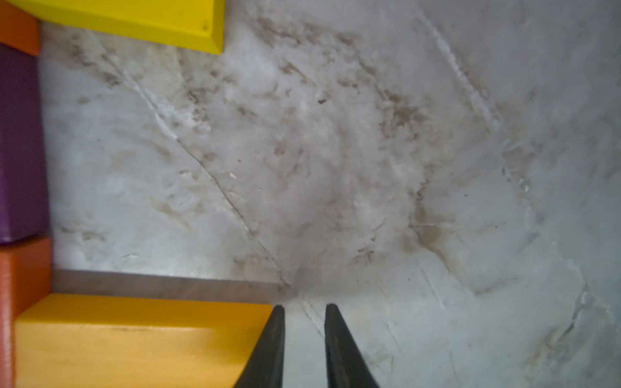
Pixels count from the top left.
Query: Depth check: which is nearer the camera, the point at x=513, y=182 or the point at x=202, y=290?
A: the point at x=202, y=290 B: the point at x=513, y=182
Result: A
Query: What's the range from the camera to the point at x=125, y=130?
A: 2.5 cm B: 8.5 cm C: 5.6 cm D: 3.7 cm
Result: B
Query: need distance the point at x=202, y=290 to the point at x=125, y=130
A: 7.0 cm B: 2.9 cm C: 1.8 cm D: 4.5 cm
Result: A
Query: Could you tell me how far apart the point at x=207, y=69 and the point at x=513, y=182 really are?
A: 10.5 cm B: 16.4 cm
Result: B
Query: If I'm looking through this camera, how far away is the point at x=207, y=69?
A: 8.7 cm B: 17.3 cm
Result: A
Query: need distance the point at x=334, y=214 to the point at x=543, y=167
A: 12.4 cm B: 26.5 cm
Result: A
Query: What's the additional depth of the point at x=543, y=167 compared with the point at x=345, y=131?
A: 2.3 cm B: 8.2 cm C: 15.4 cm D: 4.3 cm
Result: A
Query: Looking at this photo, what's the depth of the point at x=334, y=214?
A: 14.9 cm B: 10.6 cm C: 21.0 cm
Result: B
